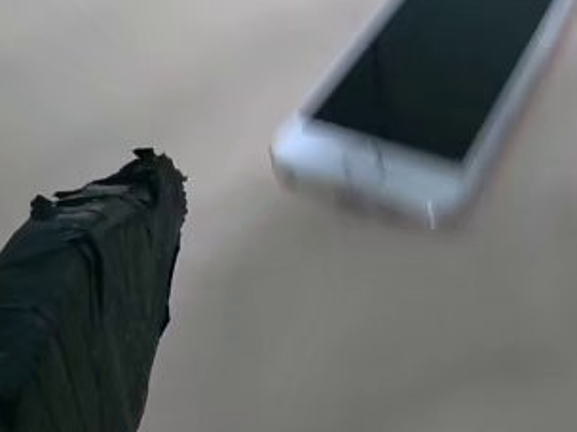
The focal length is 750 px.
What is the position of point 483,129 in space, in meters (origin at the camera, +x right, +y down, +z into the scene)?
(0.052, -0.023, 0.196)

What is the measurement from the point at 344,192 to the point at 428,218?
2.3 cm

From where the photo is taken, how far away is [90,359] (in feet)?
0.238

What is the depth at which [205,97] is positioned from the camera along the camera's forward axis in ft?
0.749

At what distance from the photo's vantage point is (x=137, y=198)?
0.297 ft

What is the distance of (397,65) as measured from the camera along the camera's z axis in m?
0.218

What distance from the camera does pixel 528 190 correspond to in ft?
0.595

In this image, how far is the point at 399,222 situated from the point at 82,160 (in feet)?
0.313

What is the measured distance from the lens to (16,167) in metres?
0.224

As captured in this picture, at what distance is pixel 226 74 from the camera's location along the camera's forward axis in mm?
233

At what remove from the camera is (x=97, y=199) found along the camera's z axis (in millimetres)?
86

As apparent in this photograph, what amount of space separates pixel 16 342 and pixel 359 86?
0.166 meters

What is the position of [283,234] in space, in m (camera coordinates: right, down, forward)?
(-0.001, 0.004, 0.189)

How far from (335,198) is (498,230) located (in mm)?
42

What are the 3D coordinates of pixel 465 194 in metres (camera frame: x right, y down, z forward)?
(0.045, -0.005, 0.186)

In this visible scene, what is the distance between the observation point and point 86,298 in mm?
71
